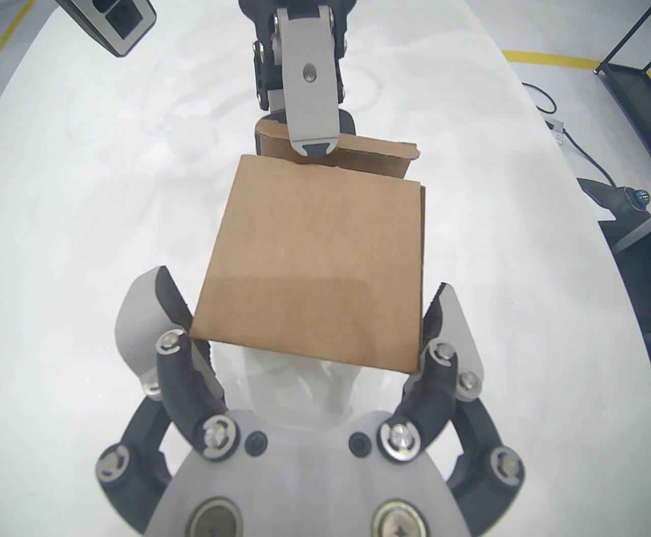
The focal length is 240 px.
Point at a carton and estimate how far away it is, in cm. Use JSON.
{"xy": [315, 263], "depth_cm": 9.4}
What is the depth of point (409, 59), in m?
0.261
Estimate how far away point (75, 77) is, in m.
0.232
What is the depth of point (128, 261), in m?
0.173
